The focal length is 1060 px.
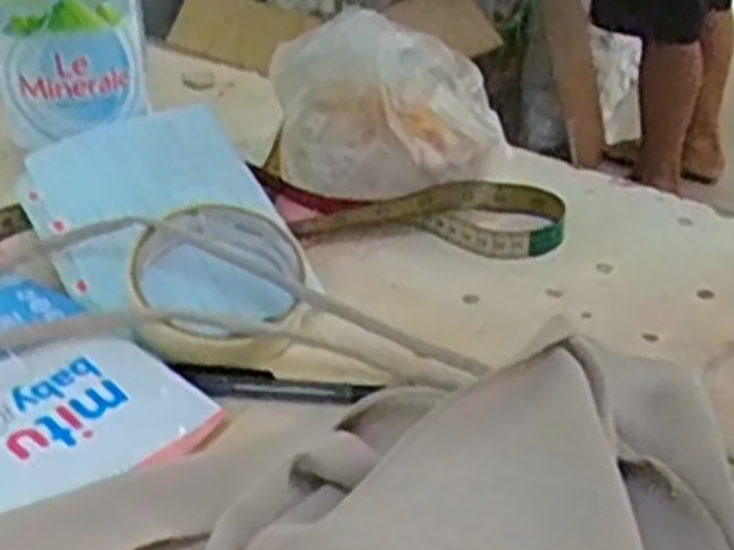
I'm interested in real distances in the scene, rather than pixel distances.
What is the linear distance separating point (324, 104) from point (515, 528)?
1.033ft

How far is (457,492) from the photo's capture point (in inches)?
15.10

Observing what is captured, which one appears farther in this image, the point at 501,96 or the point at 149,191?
the point at 501,96

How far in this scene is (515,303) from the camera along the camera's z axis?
1.837 feet

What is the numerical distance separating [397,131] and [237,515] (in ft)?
0.837

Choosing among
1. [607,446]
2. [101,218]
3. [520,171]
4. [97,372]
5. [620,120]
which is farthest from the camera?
[620,120]

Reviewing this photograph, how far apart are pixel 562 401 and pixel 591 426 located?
1.8 cm

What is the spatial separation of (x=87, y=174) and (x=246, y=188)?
0.272 ft

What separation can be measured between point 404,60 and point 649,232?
17.4cm

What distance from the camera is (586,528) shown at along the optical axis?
353 millimetres

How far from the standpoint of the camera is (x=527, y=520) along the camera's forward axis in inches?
14.26

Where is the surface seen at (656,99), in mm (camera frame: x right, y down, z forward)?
(567, -344, 2042)

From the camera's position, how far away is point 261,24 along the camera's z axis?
1790 mm

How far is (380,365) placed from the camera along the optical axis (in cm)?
49.6

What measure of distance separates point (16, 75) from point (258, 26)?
4.080 feet

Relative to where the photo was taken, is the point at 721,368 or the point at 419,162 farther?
the point at 419,162

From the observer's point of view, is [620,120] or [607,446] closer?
[607,446]

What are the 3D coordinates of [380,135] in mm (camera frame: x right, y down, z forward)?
(8, -77, 585)

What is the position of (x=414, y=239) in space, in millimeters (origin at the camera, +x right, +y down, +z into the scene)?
(27, -20, 595)

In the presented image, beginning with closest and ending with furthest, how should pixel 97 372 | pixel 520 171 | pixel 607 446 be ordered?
pixel 607 446
pixel 97 372
pixel 520 171

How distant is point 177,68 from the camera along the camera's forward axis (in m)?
0.807

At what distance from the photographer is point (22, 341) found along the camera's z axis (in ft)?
1.600

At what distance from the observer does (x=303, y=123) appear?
0.619 metres
